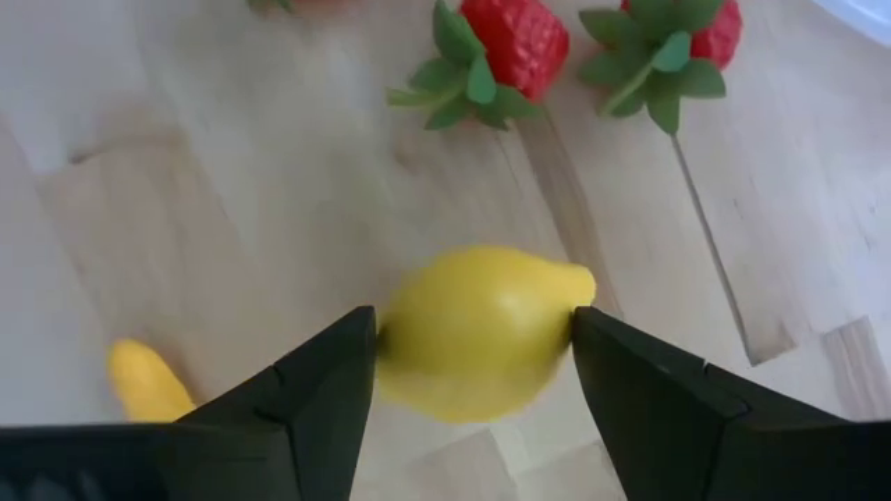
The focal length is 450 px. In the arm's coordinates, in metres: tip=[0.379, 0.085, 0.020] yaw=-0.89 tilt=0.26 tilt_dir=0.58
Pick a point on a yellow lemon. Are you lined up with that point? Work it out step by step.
Yellow lemon: pixel (475, 322)
Where the gripper would land: (488, 326)
Error right in the picture ≈ -0.005 m
Error up in the picture ≈ 0.004 m
Picture right, in the arm's axes = (cos(yaw), sin(yaw)) = (cos(-0.89), sin(-0.89)) = (0.629, -0.777)
Picture up, in the arm's axes = (-sin(yaw), cos(yaw)) = (0.777, 0.629)
Move = error right × picture right + error up × picture up = -0.005 × (0.629, -0.777) + 0.004 × (0.777, 0.629) = (0.000, 0.006) m
Goal = tip + move = (0.379, 0.085) + (0.000, 0.006) = (0.379, 0.091) m
Distance to move = √(0.000² + 0.006²) = 0.006 m
Lined up (within 0.02 m)? 0.006 < 0.02, so yes
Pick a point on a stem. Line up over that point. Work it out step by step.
Stem: pixel (638, 78)
Where the gripper would land: (488, 326)
Error right in the picture ≈ 0.036 m
Error up in the picture ≈ 0.061 m
Picture right, in the arm's axes = (cos(yaw), sin(yaw)) = (cos(-0.89), sin(-0.89)) = (0.629, -0.777)
Picture up, in the arm's axes = (-sin(yaw), cos(yaw)) = (0.777, 0.629)
Move = error right × picture right + error up × picture up = 0.036 × (0.629, -0.777) + 0.061 × (0.777, 0.629) = (0.070, 0.010) m
Goal = tip + move = (0.379, 0.085) + (0.070, 0.010) = (0.449, 0.095) m
Distance to move = √(0.070² + 0.010²) = 0.071 m
Lined up already (within 0.02 m)? 0.071 ≥ 0.02, so no
